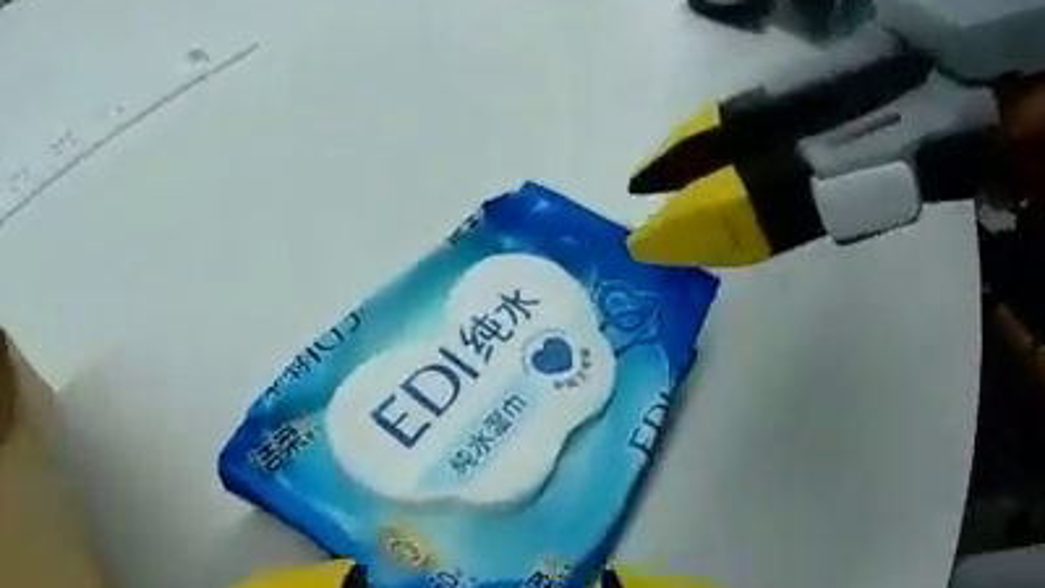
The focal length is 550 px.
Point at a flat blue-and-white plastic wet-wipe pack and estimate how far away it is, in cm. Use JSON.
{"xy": [479, 406], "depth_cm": 17.8}
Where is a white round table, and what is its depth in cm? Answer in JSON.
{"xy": [278, 108], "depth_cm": 32.0}
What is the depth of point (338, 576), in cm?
9.4
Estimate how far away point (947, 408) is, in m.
0.24
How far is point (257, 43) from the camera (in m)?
0.37
